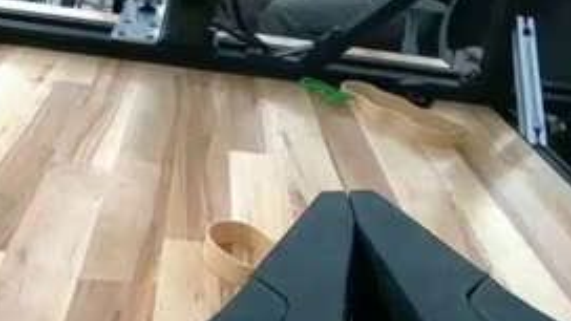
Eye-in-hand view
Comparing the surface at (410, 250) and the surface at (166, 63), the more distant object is the surface at (166, 63).
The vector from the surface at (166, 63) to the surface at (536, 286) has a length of 46 cm.
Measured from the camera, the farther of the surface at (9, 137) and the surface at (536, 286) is the surface at (9, 137).
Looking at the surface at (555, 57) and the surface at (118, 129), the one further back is the surface at (555, 57).
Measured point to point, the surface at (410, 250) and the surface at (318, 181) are 47 cm apart.
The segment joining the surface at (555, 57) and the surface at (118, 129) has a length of 333 cm.
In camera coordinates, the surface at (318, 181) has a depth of 55 cm.
